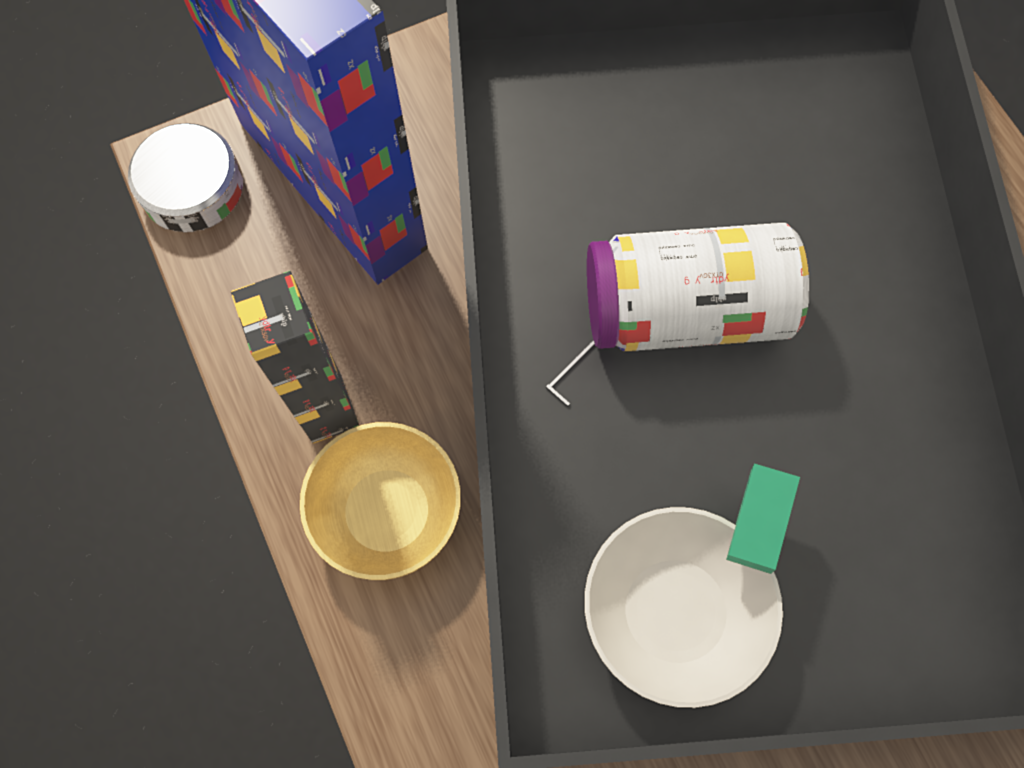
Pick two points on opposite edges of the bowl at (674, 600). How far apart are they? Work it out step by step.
True size ≈ 13.2 cm
Edges: (618, 530), (745, 688)
Apparent size = √((745 - 618)² + (688 - 530)²) = 203 px
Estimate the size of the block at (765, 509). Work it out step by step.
True size ≈ 6.7 cm
Edges: (750, 566), (776, 470)
Apparent size = √((776 - 750)² + (566 - 470)²) = 99 px
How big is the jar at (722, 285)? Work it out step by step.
True size ≈ 15.4 cm
Edges: (588, 295), (808, 279)
Apparent size = √((808 - 588)² + (295 - 279)²) = 221 px
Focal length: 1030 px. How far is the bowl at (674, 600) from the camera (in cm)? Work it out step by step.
Distance = focal length × true size / apparent size = 1030 × 13.2 / 203 = 67.0 cm
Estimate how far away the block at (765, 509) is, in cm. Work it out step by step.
Distance = focal length × true size / apparent size = 1030 × 6.7 / 99 = 69.7 cm
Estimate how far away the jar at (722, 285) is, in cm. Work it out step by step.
Distance = focal length × true size / apparent size = 1030 × 15.4 / 221 = 71.8 cm
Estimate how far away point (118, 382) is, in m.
1.663
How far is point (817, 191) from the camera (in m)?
0.837
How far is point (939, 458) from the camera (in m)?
0.761
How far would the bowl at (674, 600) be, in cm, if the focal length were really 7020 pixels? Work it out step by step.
Distance = focal length × true size / apparent size = 7020 × 13.2 / 203 = 456.5 cm
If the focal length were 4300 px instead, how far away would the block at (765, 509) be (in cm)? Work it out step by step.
Distance = focal length × true size / apparent size = 4300 × 6.7 / 99 = 291.0 cm
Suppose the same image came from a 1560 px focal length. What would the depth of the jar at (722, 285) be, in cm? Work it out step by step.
Distance = focal length × true size / apparent size = 1560 × 15.4 / 221 = 108.7 cm
